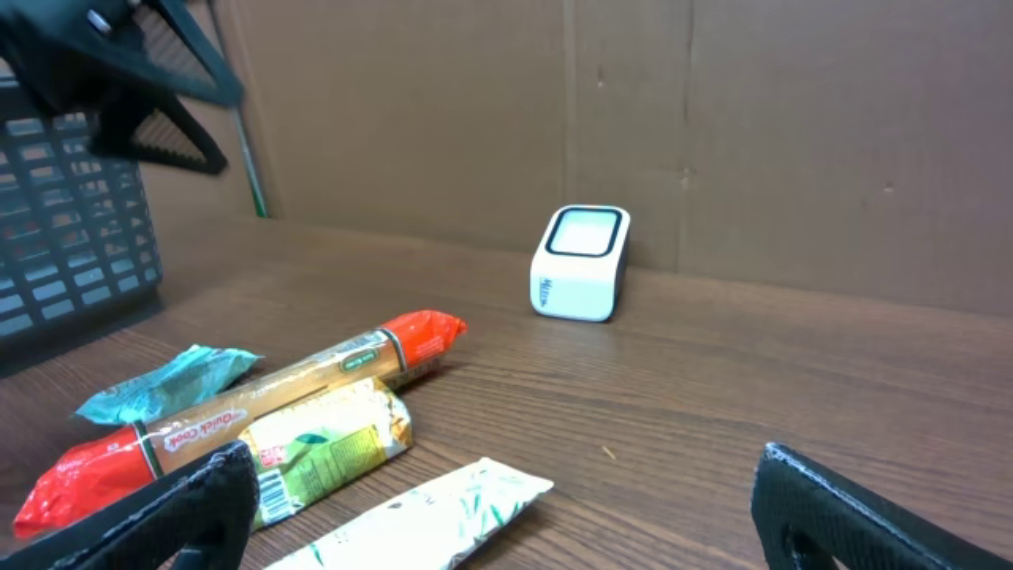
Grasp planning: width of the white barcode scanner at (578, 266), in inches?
3.6 in.
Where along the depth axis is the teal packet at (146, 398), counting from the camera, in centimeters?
40.9 cm.
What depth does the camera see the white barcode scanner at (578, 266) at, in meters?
0.520 m.
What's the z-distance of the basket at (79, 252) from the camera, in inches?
21.5 in.
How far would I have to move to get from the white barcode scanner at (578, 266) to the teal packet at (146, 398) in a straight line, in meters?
0.395 m.
